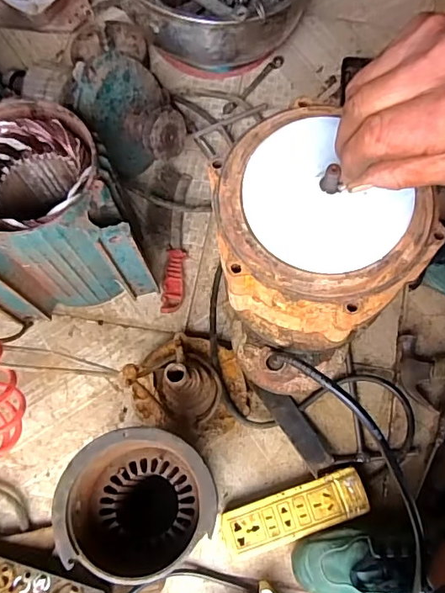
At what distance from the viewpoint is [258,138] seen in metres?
0.348

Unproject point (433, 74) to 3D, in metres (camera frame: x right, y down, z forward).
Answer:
(0.107, -0.103, 0.244)

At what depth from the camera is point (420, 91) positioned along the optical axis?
0.251 m

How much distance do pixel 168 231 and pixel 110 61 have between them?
0.721ft

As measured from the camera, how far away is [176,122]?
0.687 metres

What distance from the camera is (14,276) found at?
0.591 meters

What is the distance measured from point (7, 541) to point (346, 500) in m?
0.423

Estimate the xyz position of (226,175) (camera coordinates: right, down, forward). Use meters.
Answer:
(0.007, -0.074, 0.337)

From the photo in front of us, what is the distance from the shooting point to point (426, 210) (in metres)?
0.317

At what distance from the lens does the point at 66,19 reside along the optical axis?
887mm

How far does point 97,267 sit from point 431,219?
0.428 metres

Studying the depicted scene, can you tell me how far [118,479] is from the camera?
0.484 meters

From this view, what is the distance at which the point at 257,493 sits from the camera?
0.586 m

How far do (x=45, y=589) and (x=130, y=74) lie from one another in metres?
0.663

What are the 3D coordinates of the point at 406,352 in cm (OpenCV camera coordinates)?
(25.8, 8.8, 62.2)

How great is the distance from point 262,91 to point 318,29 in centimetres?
16.4

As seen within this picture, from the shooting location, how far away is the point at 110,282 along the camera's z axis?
0.670m
